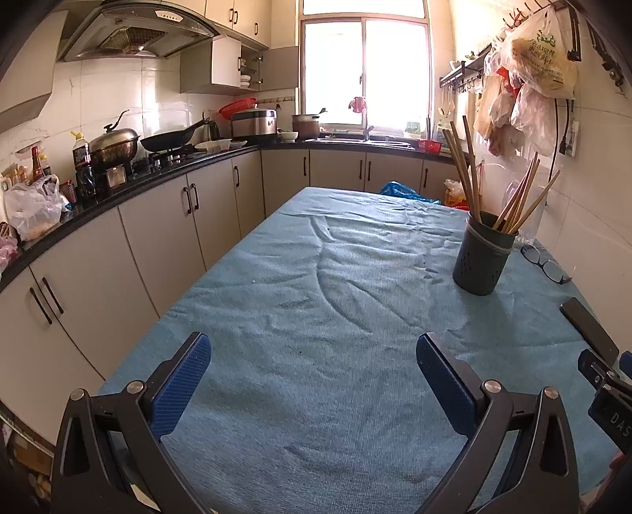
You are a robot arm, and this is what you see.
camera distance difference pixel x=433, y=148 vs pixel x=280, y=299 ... 1046 mm.
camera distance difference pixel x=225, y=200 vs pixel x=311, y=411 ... 1107 mm.
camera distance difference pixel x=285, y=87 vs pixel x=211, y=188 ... 573 mm.
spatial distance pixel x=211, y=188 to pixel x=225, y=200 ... 153 mm.
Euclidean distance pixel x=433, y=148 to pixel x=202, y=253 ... 1539 mm.
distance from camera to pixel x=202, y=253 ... 1158 mm.
